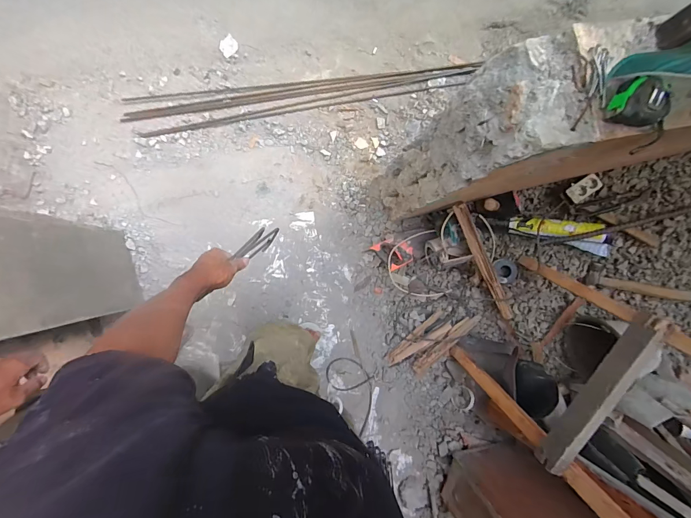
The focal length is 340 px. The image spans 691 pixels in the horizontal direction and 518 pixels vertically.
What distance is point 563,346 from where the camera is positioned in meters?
1.269

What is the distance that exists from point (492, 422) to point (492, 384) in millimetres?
412

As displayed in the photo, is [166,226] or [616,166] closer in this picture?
[616,166]

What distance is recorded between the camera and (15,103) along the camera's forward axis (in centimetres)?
125.4

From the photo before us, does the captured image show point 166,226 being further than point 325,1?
No

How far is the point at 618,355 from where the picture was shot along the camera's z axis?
2.638 feet

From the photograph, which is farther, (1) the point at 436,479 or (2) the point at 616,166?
(1) the point at 436,479

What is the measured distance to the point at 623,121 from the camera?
516 mm

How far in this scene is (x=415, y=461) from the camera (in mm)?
1401

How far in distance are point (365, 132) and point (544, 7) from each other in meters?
1.079

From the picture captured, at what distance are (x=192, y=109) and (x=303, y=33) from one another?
552mm

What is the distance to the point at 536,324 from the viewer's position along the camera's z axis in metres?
1.289

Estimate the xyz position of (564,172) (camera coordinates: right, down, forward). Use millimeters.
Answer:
(730, -287, 1145)

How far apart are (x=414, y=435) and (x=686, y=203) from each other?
121.4cm

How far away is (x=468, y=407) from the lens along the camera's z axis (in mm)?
1383

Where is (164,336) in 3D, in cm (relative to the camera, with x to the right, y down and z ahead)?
(-20.4, 8.8, 38.7)

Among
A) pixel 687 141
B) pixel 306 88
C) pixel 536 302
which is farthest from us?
pixel 306 88

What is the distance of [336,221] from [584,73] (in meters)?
0.918

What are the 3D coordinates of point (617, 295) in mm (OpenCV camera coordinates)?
(952, 129, 1204)

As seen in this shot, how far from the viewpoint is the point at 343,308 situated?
1.357m

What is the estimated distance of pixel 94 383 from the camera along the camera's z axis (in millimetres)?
250

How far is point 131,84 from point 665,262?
2005mm

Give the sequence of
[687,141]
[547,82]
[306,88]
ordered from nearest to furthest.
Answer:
[547,82], [687,141], [306,88]
